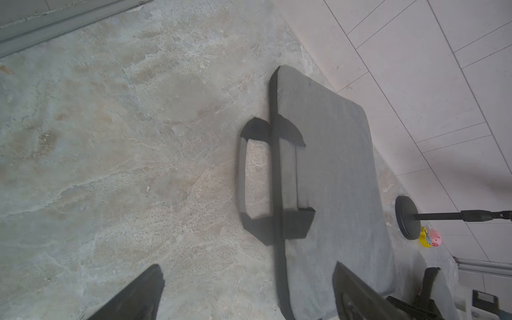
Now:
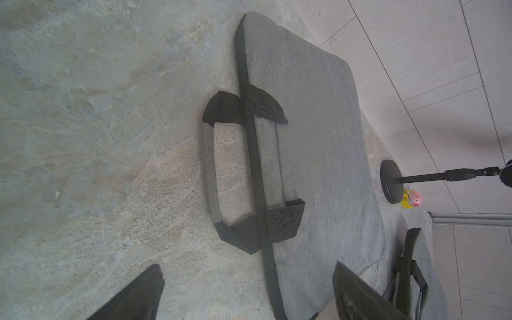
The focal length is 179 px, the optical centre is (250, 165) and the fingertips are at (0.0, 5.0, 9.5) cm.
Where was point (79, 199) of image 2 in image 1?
[160, 194]
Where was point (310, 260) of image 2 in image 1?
[317, 266]
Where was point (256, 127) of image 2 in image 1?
[279, 146]
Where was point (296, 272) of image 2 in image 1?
[303, 272]
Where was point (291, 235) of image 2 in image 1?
[301, 236]
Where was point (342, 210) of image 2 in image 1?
[350, 229]
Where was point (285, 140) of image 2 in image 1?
[302, 160]
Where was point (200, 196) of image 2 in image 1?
[236, 204]
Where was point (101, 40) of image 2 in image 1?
[183, 90]
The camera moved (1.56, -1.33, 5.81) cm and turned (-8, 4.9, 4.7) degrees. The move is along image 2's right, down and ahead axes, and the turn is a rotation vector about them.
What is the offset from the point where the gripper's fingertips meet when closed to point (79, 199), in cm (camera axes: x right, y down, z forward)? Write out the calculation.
Match in image 1: (160, 194)
Lens distortion: small
With the camera's turn undone = (160, 194) rotated by (8, -4.9, -4.7) degrees = (143, 178)
Parallax in x = 143 - 79 = 64 px
Pixels from centre = 143 - 250 = -107 px
Depth = (focal length * move right - pixels from centre * move ahead) / parallax = (179 * 1.56 - (-107) * 5.81) / 64 = (279.24 - (-621.67)) / 64 = 900.91 / 64 = 14.1 cm
Right of the camera ≈ -13.5 cm
Down from the camera ≈ 2.5 cm
Offset = (right, down, depth) - fingertips = (-13.5, 2.5, 14.1) - (0.0, 5.0, 9.5) = (-13.5, -2.5, 4.6) cm
Would the fingertips close on that exact spot? no
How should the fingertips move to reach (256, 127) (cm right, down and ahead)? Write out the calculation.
Match in image 1: (279, 146)
Lens distortion: small
With the camera's turn undone = (279, 146) rotated by (8, -4.9, -4.7) degrees = (261, 119)
Parallax in y = 119 - 127 = -8 px, too small to triangulate
Depth ≈ 21.1 cm
Right of the camera ≈ 0.7 cm
Down from the camera ≈ -4.1 cm
Offset = (right, down, depth) - fingertips = (0.7, -4.1, 21.1) - (0.0, 5.0, 9.5) = (0.7, -9.1, 11.6) cm
Would the fingertips close on that exact spot? no
